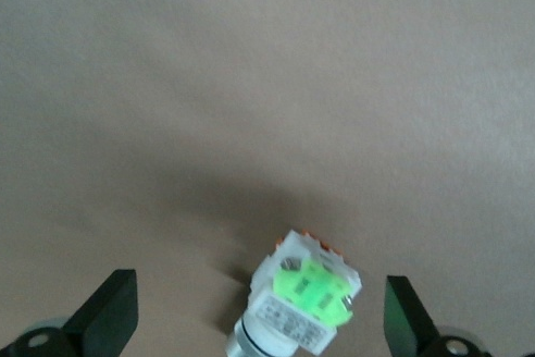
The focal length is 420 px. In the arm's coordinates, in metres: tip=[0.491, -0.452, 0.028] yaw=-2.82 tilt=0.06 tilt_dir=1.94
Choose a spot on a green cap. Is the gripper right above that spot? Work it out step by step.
Green cap: at (296, 304)
Going straight down, the gripper lands at: (262, 291)
Offset right in the image: about 0.013 m
Offset up in the image: about -0.004 m
Image right, in the arm's axes = (cos(yaw), sin(yaw)) = (cos(-2.82), sin(-2.82)) = (-0.949, -0.316)
Image up, in the arm's axes = (-sin(yaw), cos(yaw)) = (0.316, -0.949)
Move = offset right * image right + offset up * image up = 0.013 * (-0.949, -0.316) + (-0.004) * (0.316, -0.949) = (-0.014, 0.000) m
Goal = tip + move = (0.491, -0.452) + (-0.014, 0.000) = (0.477, -0.452) m
Length of the move = sqrt((-0.014)^2 + 0.000^2) = 0.014 m
Lined up (within 0.02 m)? 0.014 < 0.02, so yes
